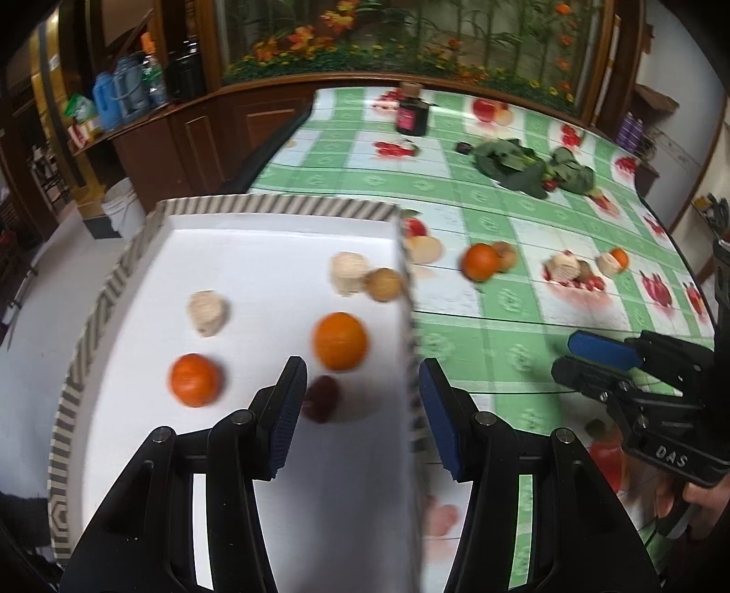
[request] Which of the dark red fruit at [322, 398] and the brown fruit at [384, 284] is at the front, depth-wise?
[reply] dark red fruit
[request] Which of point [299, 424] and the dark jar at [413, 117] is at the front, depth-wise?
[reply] point [299, 424]
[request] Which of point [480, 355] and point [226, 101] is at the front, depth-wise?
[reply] point [480, 355]
